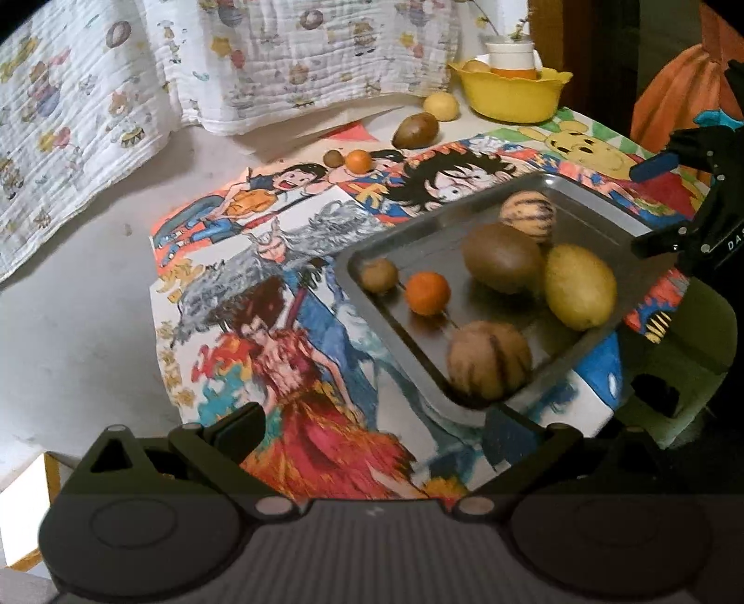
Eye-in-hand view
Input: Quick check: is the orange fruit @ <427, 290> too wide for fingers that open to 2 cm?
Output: Yes
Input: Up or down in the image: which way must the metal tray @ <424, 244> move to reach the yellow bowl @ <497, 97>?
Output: Up
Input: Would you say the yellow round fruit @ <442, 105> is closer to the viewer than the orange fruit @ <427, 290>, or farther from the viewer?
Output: Farther
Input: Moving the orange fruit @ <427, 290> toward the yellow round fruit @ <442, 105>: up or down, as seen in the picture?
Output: Up
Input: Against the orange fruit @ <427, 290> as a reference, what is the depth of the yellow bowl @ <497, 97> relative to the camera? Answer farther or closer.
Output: Farther
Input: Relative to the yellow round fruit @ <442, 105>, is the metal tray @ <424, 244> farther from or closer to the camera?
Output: Closer
